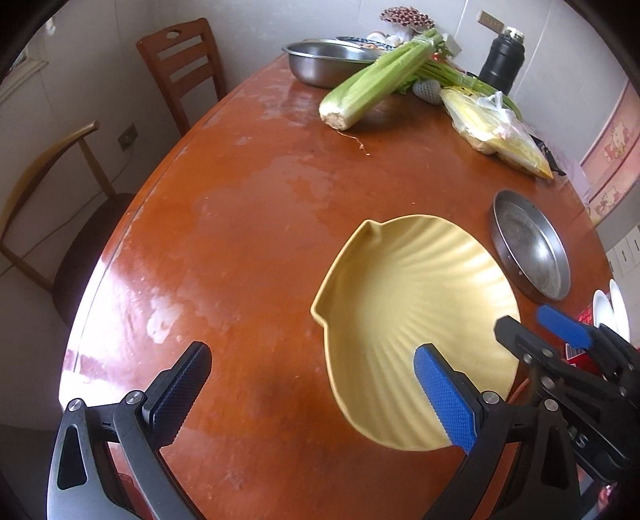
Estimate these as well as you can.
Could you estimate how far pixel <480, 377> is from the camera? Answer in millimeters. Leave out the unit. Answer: 125
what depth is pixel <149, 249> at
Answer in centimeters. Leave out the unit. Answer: 16.3
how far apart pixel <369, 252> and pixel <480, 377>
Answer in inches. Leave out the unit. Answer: 4.5
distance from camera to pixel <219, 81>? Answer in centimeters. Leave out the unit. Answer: 79.5
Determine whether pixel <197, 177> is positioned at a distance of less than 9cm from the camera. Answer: no
